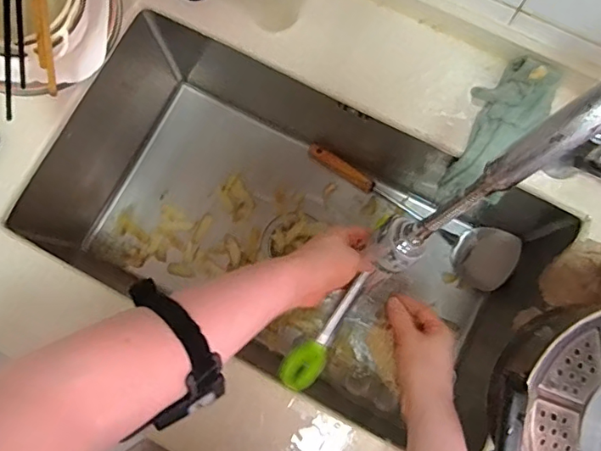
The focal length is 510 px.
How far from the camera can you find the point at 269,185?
33.09 inches

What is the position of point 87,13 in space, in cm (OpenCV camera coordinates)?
(-25.0, -25.0, 59.6)

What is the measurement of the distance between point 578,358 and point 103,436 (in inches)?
16.20

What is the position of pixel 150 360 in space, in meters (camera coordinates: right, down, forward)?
(-0.106, 0.096, 0.358)

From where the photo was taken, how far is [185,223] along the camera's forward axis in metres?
0.842

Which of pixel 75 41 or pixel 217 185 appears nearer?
pixel 75 41

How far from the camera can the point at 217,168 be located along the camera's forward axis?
85.0cm

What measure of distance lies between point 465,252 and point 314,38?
1.335ft

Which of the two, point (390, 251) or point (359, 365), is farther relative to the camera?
point (359, 365)

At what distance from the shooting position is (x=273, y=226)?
83.5cm

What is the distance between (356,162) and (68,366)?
0.652 metres

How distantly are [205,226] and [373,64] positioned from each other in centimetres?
37.9

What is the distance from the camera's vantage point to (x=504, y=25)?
23.23 inches

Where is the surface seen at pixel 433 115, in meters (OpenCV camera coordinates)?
(0.163, -0.135, 0.623)

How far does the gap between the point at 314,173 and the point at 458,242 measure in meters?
0.257

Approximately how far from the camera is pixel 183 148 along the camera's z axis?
0.858 m

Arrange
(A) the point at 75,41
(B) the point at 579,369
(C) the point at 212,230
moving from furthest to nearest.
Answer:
(C) the point at 212,230 > (A) the point at 75,41 > (B) the point at 579,369

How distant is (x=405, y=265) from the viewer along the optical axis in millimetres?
483

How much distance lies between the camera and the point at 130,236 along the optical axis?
2.750ft

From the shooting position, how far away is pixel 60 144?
0.660 meters

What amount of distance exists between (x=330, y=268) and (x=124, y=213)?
475mm

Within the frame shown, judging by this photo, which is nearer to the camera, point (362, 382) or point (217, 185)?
point (362, 382)

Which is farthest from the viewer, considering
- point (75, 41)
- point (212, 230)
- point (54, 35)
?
point (212, 230)
